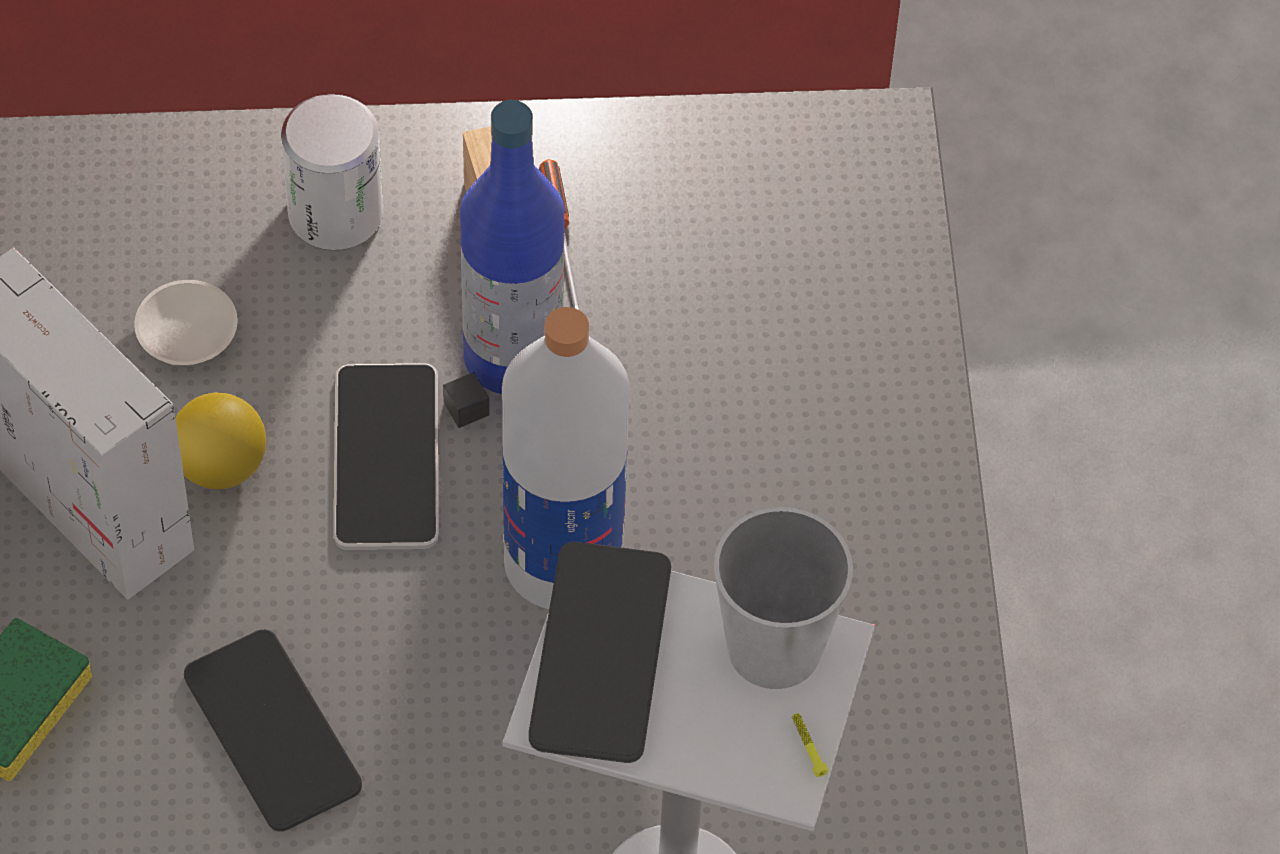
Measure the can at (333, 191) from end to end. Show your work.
Physical size ≈ 12.5 cm
Edge pixels: (327, 95), (337, 249)
Size in pixels = √((337 − 327)² + (249 − 95)²) = 154 px
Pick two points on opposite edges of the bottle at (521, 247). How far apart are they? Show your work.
Physical size ≈ 7.4 cm
Edge pixels: (461, 247), (563, 247)
Size in pixels = 563 − 461 = 102 px
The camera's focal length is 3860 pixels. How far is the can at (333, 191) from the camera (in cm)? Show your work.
Distance = focal length × physical size / size in pixels = 3860 × 12.5 / 154 = 313.3 cm
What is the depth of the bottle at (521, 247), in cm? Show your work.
Distance = focal length × physical size / size in pixels = 3860 × 7.4 / 102 = 280.0 cm
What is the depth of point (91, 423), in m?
2.674
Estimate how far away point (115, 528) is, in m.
2.744
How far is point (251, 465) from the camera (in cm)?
284.8
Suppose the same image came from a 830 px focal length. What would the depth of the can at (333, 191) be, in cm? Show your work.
Distance = focal length × physical size / size in pixels = 830 × 12.5 / 154 = 67.4 cm
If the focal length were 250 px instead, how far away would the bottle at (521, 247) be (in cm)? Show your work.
Distance = focal length × physical size / size in pixels = 250 × 7.4 / 102 = 18.1 cm
